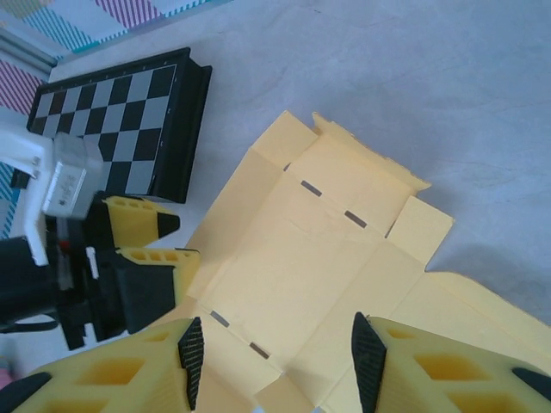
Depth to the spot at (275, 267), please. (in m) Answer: 0.319 meters
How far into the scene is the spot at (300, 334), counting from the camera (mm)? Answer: 296 millimeters
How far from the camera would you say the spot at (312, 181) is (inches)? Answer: 11.7 inches
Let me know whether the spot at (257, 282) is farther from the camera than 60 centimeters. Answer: no
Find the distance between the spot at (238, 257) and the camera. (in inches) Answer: 12.8 inches
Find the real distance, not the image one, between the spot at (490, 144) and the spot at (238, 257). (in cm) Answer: 23.1 centimeters
